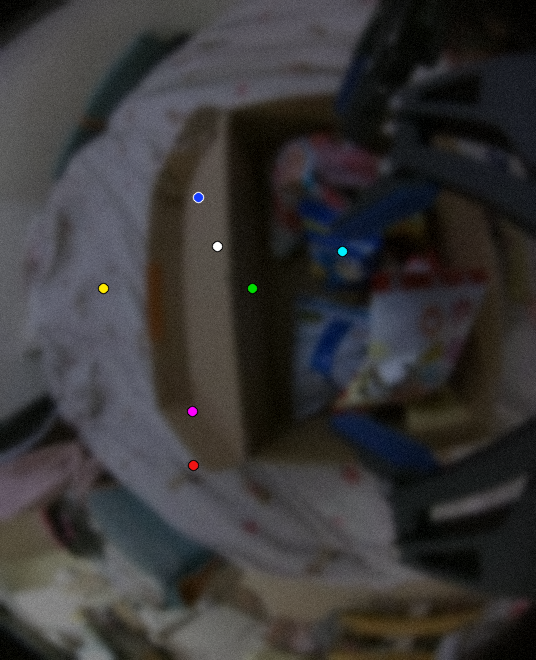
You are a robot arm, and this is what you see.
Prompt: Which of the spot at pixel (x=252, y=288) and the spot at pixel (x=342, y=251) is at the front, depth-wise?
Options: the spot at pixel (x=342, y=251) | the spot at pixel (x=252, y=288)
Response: the spot at pixel (x=342, y=251)

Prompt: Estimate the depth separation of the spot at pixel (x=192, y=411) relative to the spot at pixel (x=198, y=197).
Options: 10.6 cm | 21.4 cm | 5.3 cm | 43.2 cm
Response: 5.3 cm

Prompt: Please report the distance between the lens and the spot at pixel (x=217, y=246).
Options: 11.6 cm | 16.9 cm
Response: 16.9 cm

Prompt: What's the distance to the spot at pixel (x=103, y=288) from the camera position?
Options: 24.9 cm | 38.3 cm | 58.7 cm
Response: 58.7 cm

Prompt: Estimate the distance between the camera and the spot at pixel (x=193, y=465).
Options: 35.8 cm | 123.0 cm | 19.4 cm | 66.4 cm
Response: 35.8 cm

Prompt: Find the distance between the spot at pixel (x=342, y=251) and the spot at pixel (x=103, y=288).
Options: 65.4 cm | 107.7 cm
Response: 65.4 cm

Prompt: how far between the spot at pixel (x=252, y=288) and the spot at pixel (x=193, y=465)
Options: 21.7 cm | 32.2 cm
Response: 32.2 cm

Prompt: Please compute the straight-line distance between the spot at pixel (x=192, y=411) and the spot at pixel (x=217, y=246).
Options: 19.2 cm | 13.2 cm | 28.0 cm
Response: 19.2 cm

